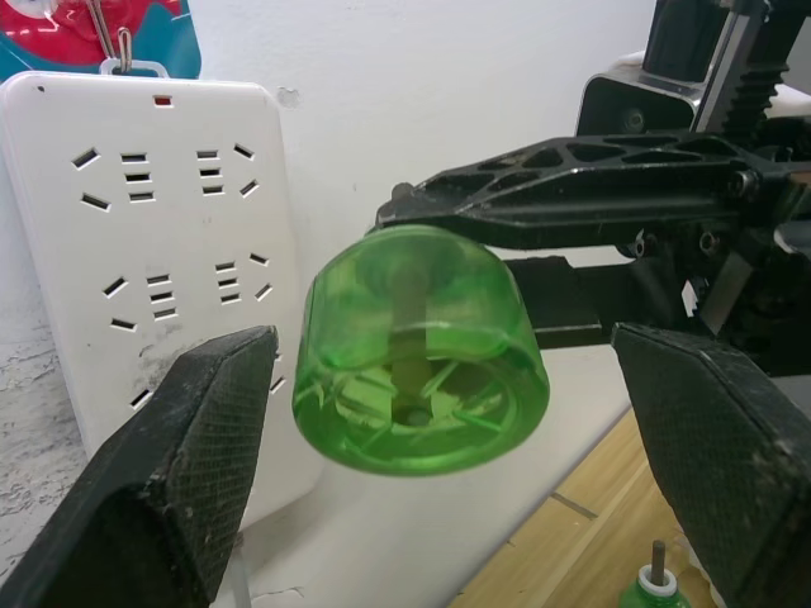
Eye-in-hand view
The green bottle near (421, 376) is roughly 4.2 cm across.
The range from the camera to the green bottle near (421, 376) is 8.6 cm.
